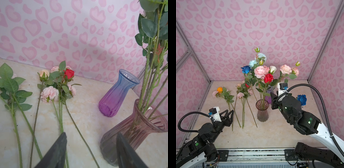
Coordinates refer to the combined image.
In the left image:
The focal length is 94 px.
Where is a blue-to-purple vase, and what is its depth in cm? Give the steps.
Position in the image: (116, 94)
Endpoints: (101, 113), (131, 73)
Size in pixels = √((131 − 101)² + (113 − 73)²) = 50 px
True size ≈ 23.1 cm
Distance from the camera = focal length × true size ÷ size in pixels = 94 × 23.1 ÷ 50 = 43.4 cm
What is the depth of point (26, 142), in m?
0.269
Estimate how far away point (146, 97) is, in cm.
27.9
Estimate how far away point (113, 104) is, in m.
0.447
